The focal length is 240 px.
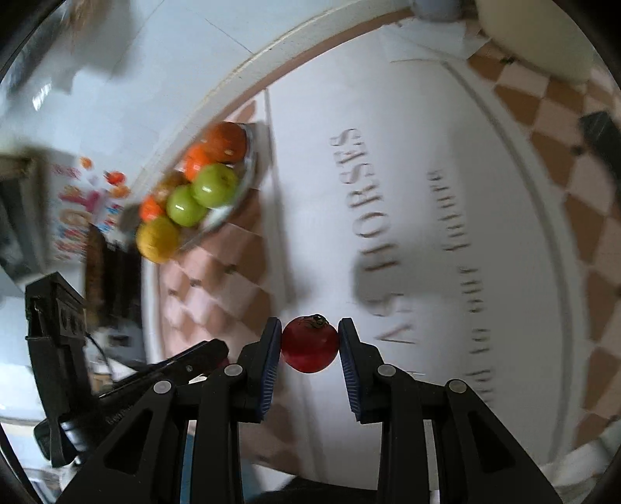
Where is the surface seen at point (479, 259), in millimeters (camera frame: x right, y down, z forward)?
(119, -3, 137)

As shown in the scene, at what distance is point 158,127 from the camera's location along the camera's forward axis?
0.351 metres

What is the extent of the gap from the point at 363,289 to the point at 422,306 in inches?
1.90

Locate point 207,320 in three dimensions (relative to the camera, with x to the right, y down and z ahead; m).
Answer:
(-0.136, 0.075, 0.294)

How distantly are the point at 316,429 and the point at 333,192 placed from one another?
8.76 inches

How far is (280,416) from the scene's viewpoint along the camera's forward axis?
0.212 m

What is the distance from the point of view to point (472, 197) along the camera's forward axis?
142 mm

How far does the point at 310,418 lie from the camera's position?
19.4cm

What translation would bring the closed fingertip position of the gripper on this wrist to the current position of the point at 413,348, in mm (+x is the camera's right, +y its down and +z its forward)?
(75, 25, 27)

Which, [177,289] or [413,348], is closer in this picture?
[413,348]

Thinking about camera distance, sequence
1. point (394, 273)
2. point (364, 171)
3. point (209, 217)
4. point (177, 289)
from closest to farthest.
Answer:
point (394, 273)
point (364, 171)
point (209, 217)
point (177, 289)

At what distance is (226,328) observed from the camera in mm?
270

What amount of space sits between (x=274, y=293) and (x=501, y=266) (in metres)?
0.199

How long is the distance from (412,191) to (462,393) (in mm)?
151

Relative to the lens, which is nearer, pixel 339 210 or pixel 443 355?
pixel 443 355

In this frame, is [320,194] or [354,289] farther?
[320,194]

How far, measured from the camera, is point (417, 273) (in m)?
0.162

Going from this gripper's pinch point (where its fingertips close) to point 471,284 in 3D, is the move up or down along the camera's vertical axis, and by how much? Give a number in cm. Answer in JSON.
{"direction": "up", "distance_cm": 2.2}

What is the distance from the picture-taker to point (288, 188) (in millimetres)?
240

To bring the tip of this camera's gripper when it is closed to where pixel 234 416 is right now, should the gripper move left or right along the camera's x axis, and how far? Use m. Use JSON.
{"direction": "left", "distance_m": 0.025}

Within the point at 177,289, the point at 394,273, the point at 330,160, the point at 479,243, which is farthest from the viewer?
the point at 177,289

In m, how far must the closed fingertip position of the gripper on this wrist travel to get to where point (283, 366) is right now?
0.111

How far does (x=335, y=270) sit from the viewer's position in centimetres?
20.0

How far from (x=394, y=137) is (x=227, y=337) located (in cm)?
27.7

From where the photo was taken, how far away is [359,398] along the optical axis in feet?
0.235

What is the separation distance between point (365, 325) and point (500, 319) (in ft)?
0.342

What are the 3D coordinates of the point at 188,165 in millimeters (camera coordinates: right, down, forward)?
(-162, -133, 276)
